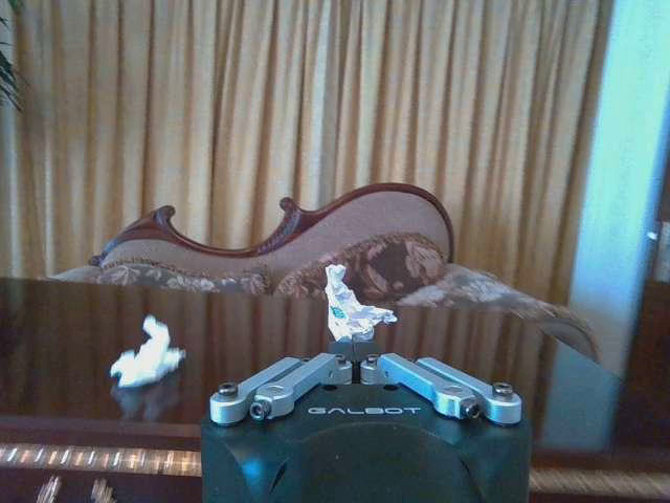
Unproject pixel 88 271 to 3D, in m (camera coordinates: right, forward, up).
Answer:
(-1.058, 1.781, -0.076)

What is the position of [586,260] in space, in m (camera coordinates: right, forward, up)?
(1.314, 2.082, -0.029)

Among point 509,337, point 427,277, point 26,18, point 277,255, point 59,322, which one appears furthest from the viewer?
point 26,18

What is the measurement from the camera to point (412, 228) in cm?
189.0

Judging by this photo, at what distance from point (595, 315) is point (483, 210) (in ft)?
2.900

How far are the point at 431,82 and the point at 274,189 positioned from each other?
113.3 cm

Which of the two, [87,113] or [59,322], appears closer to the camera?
[59,322]

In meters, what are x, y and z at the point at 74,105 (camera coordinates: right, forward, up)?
(-1.459, 2.319, 0.854)

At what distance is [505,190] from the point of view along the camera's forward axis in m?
2.539

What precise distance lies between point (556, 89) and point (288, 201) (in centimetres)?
183.7

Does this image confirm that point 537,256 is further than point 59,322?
Yes

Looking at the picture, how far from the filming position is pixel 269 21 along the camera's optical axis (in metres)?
2.311

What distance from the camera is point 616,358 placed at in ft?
5.992

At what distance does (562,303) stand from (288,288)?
1.901m

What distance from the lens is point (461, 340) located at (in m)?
0.608

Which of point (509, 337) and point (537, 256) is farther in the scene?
point (537, 256)

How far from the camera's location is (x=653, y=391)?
169.3cm

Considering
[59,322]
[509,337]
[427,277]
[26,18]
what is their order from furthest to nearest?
[26,18] → [427,277] → [509,337] → [59,322]

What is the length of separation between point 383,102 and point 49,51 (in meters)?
1.907

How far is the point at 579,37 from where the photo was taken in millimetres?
2434

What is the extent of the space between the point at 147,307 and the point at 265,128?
1.958m

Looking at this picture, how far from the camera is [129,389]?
0.399 metres

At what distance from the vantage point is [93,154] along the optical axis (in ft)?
7.759
